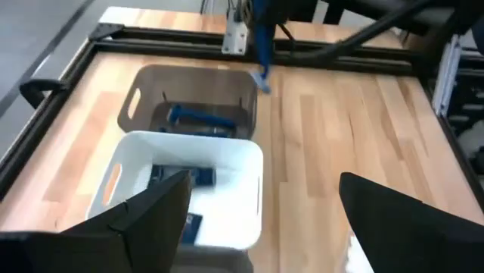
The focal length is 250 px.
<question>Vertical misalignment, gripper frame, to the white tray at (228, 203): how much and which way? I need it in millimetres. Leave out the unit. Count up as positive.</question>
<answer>-158</answer>
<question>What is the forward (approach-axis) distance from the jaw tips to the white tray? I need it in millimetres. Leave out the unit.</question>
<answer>213</answer>
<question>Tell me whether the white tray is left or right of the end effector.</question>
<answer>left</answer>
